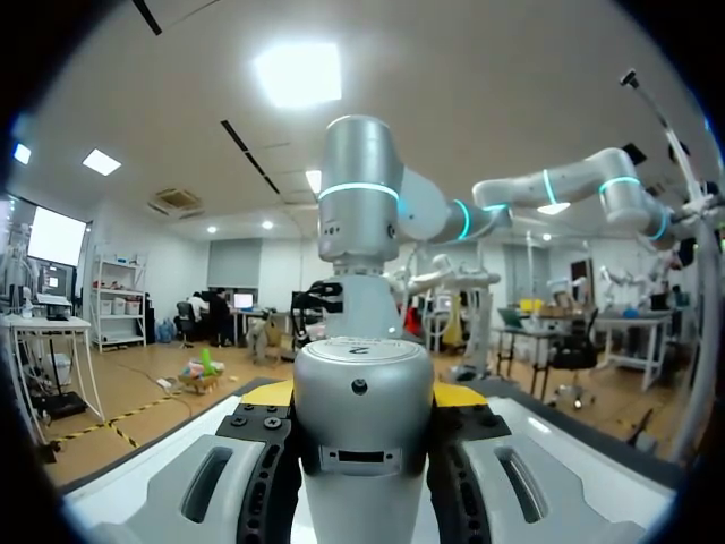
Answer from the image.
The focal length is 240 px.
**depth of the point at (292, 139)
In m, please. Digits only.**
2.14

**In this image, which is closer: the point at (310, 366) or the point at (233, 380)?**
point at (310, 366)

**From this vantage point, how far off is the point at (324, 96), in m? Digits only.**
1.51

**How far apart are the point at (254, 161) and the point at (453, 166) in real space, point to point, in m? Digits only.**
2.45

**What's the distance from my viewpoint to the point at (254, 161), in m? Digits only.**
2.42

